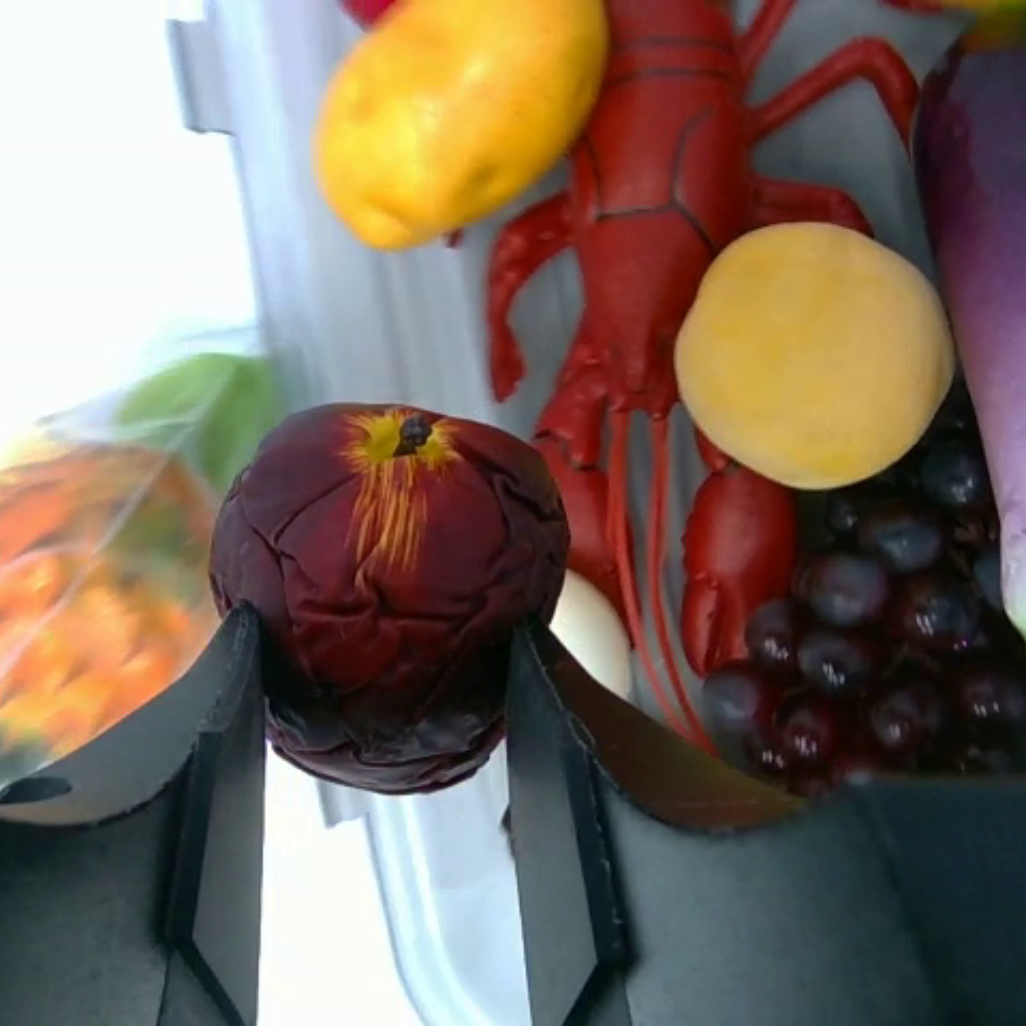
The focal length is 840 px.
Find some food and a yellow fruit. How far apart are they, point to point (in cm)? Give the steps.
Food: at (392, 535), depth ≈ 12.4 cm
Yellow fruit: at (815, 353), depth ≈ 19.2 cm
Offset across the image ≈ 10.5 cm
Depth offset = 19.2 - 12.4 = 6.8 cm
Straight-line distance = √(offset across the image² + depth offset²) = √(10.5² + 6.8²) = 12.5 cm
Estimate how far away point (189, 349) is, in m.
0.378
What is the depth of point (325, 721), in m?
0.095
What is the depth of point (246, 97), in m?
0.246
